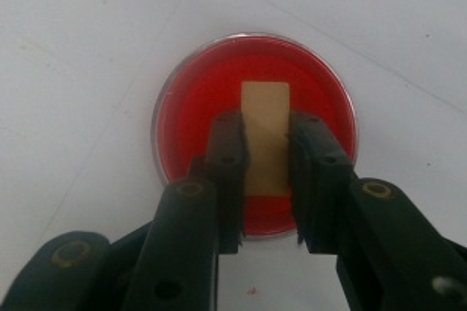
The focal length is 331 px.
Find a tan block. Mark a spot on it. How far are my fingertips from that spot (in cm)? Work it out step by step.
Where the fingertips would meet: pixel (263, 147), depth ≈ 11.2 cm
Tan block: pixel (266, 135), depth ≈ 9.6 cm
Forward = object depth - fingertip depth = 9.6 - 11.2 = -1.6 cm
Right of the fingertips ≈ -0.1 cm
Down from the fingertips ≈ -0.4 cm
Distance = sqrt(forward^2 + right^2 + down^2) = sqrt((-1.6)^2 + (-0.1)^2 + (-0.4)^2) = 1.7 cm
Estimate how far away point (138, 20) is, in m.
0.140
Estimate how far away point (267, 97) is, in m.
0.096
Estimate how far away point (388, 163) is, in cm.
14.7
